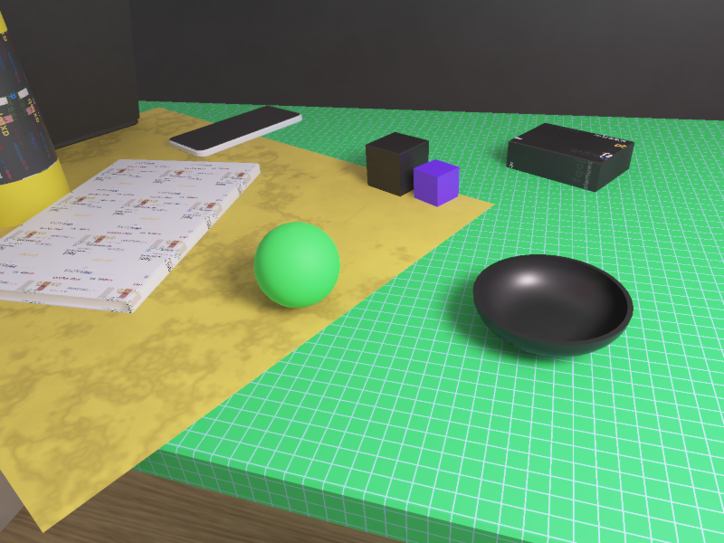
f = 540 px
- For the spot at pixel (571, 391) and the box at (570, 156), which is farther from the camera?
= box at (570, 156)
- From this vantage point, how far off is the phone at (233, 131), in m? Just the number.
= 0.656
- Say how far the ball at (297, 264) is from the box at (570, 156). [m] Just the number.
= 0.289
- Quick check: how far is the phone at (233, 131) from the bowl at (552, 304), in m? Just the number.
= 0.456
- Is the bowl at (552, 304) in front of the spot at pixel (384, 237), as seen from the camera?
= Yes
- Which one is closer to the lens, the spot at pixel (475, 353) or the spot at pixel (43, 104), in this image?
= spot at pixel (475, 353)
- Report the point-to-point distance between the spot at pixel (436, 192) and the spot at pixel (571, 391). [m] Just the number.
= 0.228
